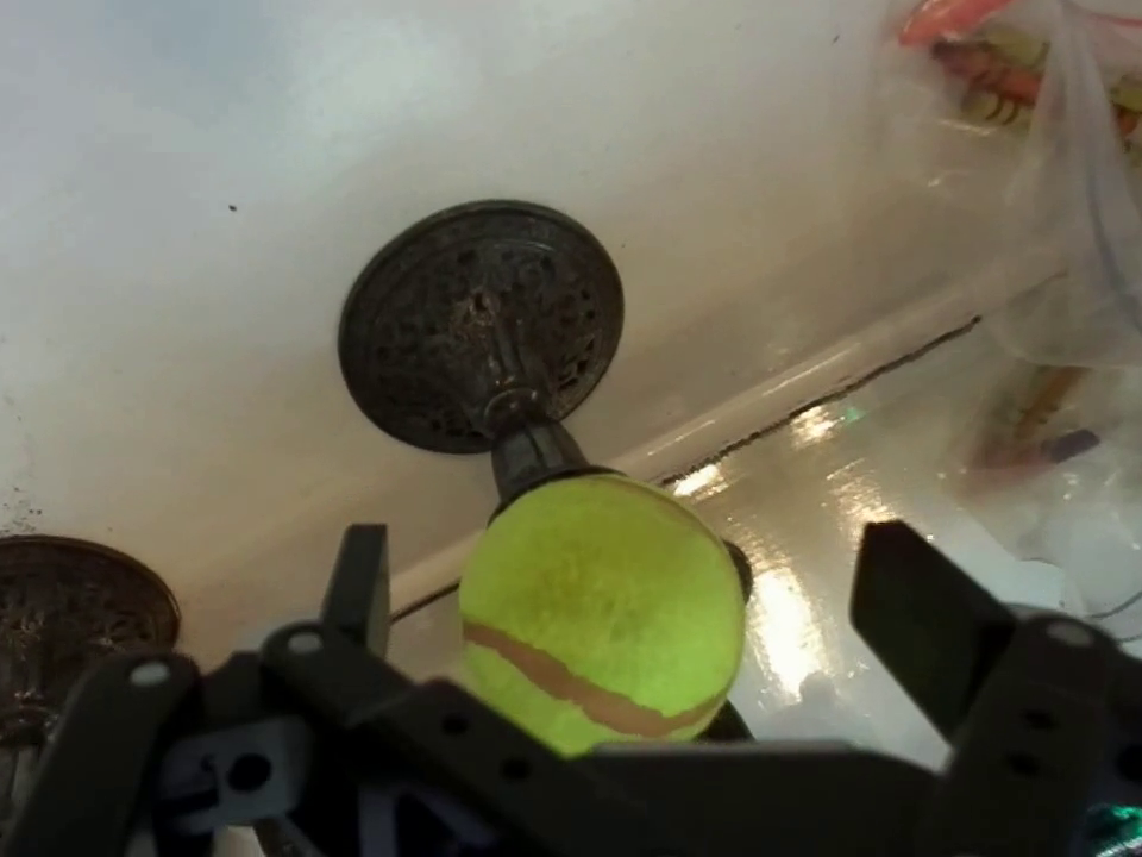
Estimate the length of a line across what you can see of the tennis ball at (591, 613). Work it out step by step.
Actual size ≈ 5.8 cm
Edges: (463, 627), (742, 597)
Size in the image = √((742 - 463)² + (627 - 597)²) = 281 px
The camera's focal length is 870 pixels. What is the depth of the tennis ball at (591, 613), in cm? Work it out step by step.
Depth = focal length × actual size / size in the image = 870 × 5.8 / 281 = 18.0 cm
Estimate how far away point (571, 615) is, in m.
0.168
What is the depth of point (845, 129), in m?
0.261
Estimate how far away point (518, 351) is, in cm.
25.1
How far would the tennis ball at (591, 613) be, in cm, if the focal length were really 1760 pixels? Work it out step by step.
Depth = focal length × actual size / size in the image = 1760 × 5.8 / 281 = 36.3 cm
